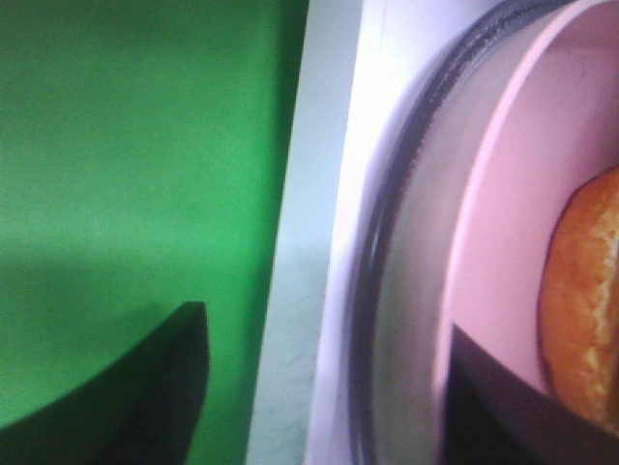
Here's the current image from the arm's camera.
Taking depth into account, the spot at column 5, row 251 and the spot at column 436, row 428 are 10.9 cm apart.
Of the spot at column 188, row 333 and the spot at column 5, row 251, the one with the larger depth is the spot at column 5, row 251.
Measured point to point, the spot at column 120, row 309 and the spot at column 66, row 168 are 4.1 cm apart.
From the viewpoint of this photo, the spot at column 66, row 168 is 12.8 cm away.
